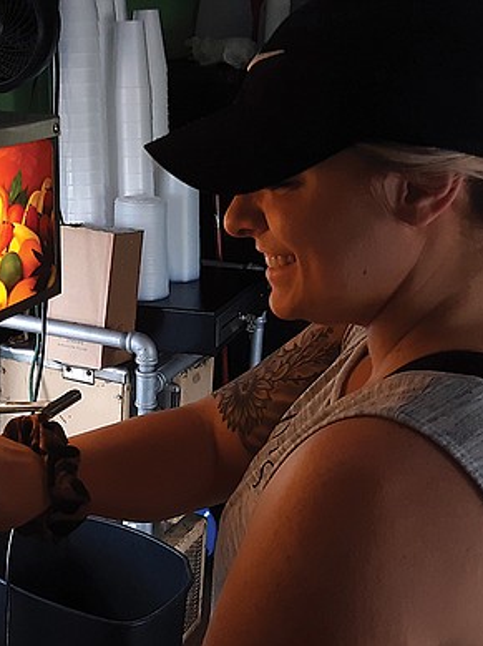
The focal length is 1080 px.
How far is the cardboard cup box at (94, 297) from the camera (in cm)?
248.8
